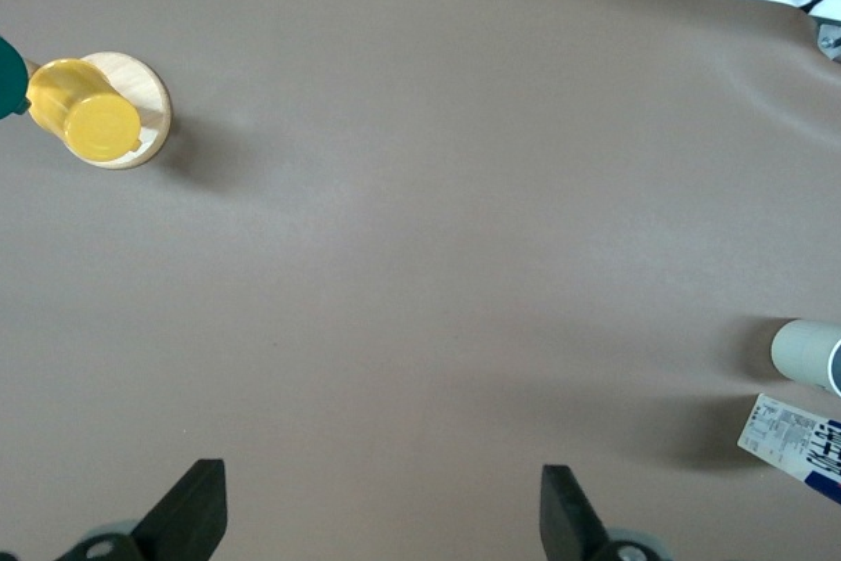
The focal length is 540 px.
To line up with the green cap, the gripper must shift left.
The camera is separated from the green cap by 0.362 meters.
In my own camera frame, to point at the green cap I have to go up.
